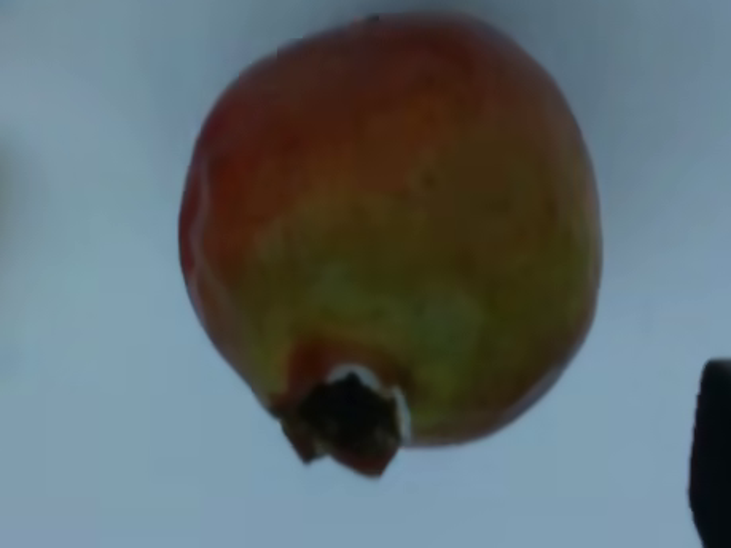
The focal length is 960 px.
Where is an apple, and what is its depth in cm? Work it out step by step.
Position in the image: (390, 231)
Edge pixels: (319, 35), (468, 440)
Apparent size = sqrt((468 - 319)^2 + (440 - 35)^2) = 432 px
True size ≈ 7.4 cm
Distance from the camera = focal length * true size / apparent size = 960 * 7.4 / 432 = 16.4 cm
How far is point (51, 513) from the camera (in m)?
0.260
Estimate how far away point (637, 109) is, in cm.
22.6
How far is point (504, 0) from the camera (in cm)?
21.9
